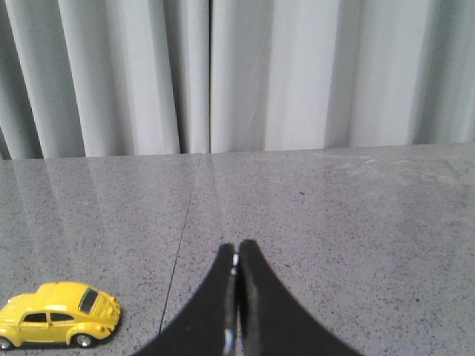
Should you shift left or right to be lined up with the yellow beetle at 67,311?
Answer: left
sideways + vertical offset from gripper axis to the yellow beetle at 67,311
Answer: left by 14 cm / down by 15 cm
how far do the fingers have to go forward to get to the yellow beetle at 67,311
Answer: roughly 15 cm
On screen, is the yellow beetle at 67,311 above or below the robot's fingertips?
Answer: below
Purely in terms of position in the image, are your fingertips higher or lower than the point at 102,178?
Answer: lower
